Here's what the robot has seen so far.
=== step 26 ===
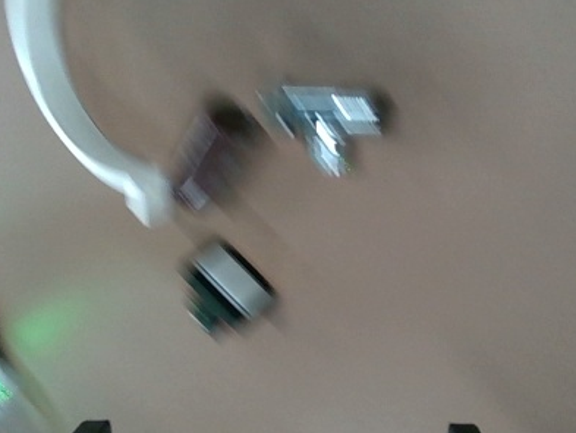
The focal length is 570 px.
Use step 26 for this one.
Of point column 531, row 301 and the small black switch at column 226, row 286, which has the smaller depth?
point column 531, row 301
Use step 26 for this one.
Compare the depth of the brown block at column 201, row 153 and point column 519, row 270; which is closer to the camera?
point column 519, row 270
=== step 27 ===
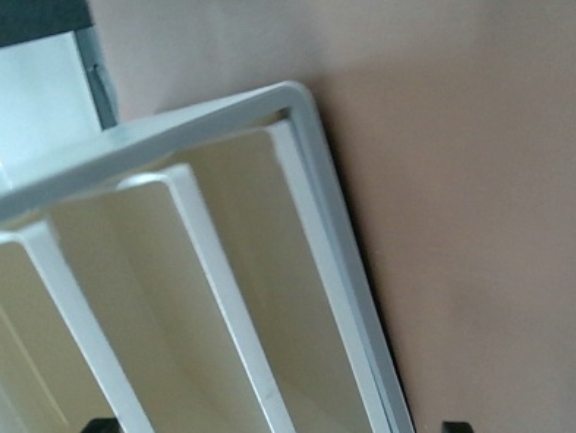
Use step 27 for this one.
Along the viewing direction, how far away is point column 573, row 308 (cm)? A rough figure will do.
around 22 centimeters
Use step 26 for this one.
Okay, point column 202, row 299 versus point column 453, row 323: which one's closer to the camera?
point column 453, row 323
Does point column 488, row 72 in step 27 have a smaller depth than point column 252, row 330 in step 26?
yes
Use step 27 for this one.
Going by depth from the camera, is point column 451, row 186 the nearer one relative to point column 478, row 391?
yes
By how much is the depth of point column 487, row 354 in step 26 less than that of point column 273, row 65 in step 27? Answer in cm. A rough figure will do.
6 centimeters
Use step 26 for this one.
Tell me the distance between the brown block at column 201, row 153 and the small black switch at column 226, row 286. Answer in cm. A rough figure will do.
around 8 centimeters
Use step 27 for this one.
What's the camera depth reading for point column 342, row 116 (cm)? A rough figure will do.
around 31 centimeters
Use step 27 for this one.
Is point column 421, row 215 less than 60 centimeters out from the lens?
yes
